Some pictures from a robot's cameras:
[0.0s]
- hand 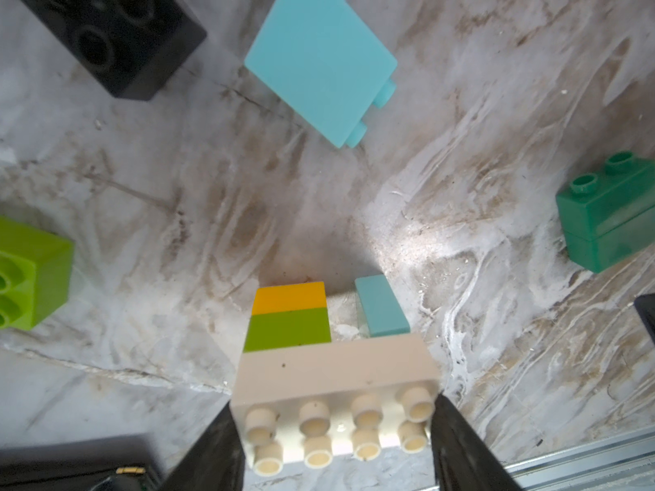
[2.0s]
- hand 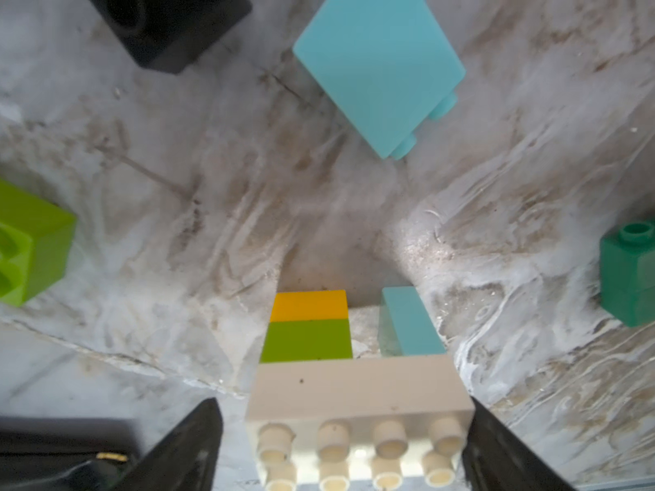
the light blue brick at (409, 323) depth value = 10.5 centimeters
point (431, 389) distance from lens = 7.9 centimeters
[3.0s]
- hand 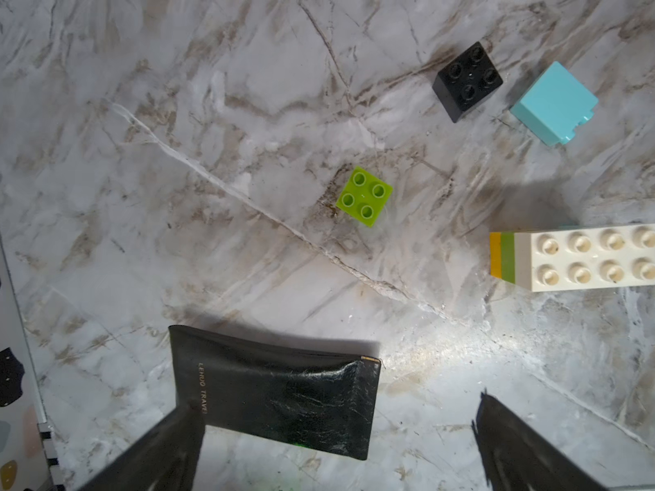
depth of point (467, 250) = 20.9 centimeters
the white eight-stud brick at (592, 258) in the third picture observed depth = 14.6 centimeters
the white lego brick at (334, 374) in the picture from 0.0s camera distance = 8.5 centimeters
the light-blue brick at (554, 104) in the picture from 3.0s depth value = 18.1 centimeters
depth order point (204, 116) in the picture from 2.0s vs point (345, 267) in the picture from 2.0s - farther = point (345, 267) in the picture from 2.0s
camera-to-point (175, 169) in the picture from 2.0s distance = 10.3 centimeters
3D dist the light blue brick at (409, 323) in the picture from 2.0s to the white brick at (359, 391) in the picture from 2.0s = 3.7 centimeters
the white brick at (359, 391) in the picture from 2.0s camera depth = 7.9 centimeters
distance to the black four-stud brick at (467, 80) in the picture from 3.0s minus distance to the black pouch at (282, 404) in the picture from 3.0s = -3.7 centimeters
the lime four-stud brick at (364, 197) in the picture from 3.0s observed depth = 20.1 centimeters
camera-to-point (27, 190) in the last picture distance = 27.2 centimeters
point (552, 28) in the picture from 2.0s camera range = 8.6 centimeters
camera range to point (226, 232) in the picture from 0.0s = 12.3 centimeters
